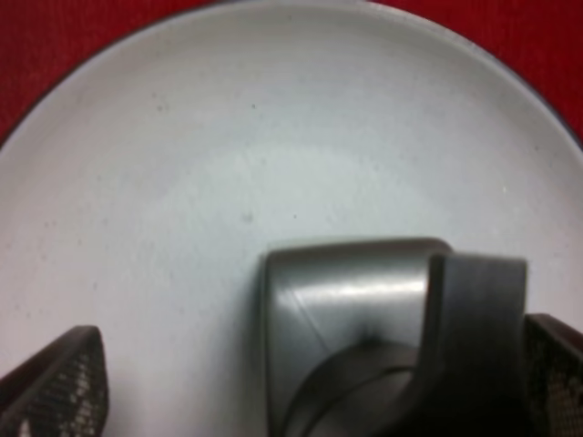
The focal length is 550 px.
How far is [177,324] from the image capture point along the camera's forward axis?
0.185 meters

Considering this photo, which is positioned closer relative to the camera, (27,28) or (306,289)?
(306,289)

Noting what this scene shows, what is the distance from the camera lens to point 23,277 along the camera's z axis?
0.176m

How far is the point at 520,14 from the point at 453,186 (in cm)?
6.7

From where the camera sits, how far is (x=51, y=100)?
0.559ft

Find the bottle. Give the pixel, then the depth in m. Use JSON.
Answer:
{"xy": [351, 309], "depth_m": 0.165}

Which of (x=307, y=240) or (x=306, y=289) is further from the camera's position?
(x=307, y=240)

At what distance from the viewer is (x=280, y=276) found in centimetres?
16.9

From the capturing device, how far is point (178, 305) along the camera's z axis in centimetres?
18.5

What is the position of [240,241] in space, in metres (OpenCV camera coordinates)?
(-0.018, 0.007, 0.187)

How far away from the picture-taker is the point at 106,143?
0.179m

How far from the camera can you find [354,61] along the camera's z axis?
0.182m

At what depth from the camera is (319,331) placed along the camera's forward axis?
0.163 meters

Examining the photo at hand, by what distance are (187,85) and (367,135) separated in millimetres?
62

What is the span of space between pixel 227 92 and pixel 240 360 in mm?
89

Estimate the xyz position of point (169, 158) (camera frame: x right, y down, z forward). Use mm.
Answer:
(-41, -20, 184)

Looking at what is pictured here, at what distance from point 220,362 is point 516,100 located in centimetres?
12.9
